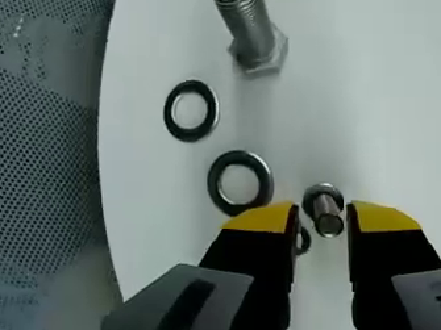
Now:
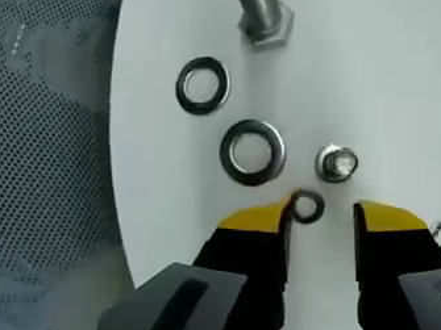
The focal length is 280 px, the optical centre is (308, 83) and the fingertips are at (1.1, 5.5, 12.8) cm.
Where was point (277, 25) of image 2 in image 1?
[269, 53]
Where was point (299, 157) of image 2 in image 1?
[289, 187]
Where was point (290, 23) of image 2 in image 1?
[284, 49]
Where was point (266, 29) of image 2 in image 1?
[258, 57]
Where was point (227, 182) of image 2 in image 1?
[214, 211]
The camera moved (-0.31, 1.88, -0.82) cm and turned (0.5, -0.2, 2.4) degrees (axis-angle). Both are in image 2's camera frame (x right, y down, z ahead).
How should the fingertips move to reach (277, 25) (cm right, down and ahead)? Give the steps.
Match in image 1: (269, 53)
Lens distortion: small
Corrected for the turn = (269, 53) rotated by (-0.5, 0.2, -2.4) degrees = (269, 57)
Disparity in y = 57 - 25 = 32 px
Pixels from centre = 57 - 83 = -26 px
Depth = (focal length * move down - pixels from centre * move ahead) / disparity = (280 * 1.88 - (-26) * (-0.82)) / 32 = (526.4 - 21.32) / 32 = 505.08 / 32 = 15.8 cm
Right of the camera = (x - centre x) * depth / focal length = (277 - 308) * 15.8 / 280 = -1.7 cm
Down from the camera = (y - centre y) * depth / focal length = (25 - 83) * 15.8 / 280 = -3.3 cm
From the fingertips = (right, down, depth) - fingertips = (-1.7, -3.3, 15.8) - (1.1, 5.5, 12.8) = (-2.8, -8.8, 3.0) cm
If I closed now, would that point be between the fingertips? no
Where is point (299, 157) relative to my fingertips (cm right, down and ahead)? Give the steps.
Match in image 1: (289, 187)
Lens distortion: too large to triangulate
Depth: about 14.8 cm
Right of the camera = (x - centre x) * depth / focal length = (299 - 308) * 14.8 / 280 = -0.5 cm
Down from the camera = (y - centre y) * depth / focal length = (157 - 83) * 14.8 / 280 = 3.9 cm
From the fingertips = (right, down, depth) - fingertips = (-0.5, 3.9, 14.8) - (1.1, 5.5, 12.8) = (-1.6, -1.6, 2.0) cm
If I closed now, would that point be between the fingertips? no
